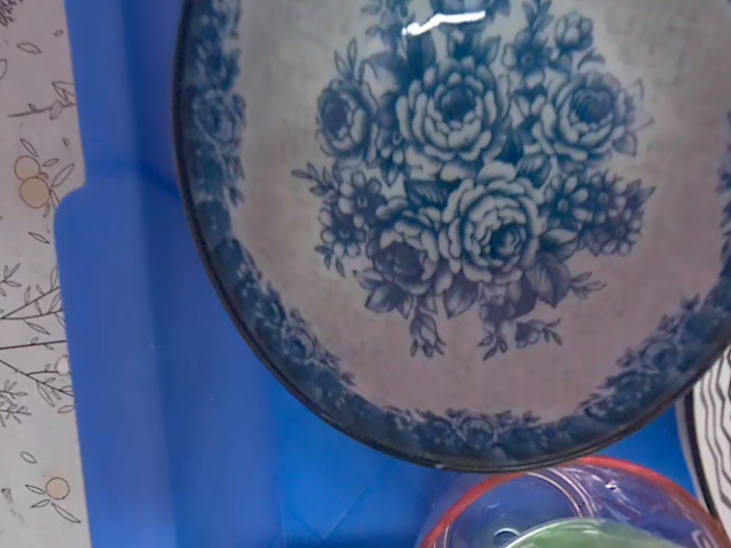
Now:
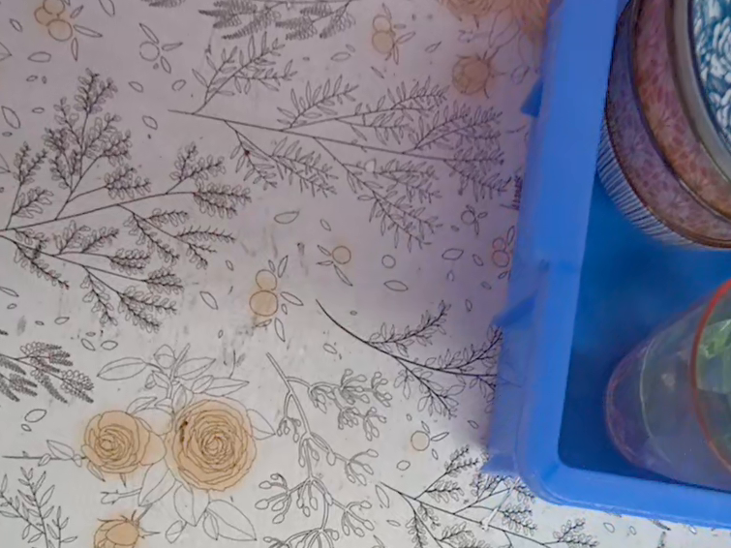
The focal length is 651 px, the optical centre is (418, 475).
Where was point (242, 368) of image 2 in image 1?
out of view
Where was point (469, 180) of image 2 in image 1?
hidden
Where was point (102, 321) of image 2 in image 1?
out of view
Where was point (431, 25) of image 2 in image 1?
hidden
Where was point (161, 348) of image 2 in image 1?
out of view
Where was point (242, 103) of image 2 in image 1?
out of view
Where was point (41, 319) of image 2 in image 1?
out of view
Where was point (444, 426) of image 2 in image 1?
out of view
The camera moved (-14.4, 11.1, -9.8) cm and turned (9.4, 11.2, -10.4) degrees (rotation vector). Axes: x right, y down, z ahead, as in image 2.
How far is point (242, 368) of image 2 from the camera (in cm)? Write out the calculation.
Match in image 1: out of view, so can't triangulate
Estimated depth ≈ 30.0 cm
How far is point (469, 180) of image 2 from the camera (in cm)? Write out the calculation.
Match in image 1: hidden, so can't triangulate
Estimated depth ≈ 32.0 cm
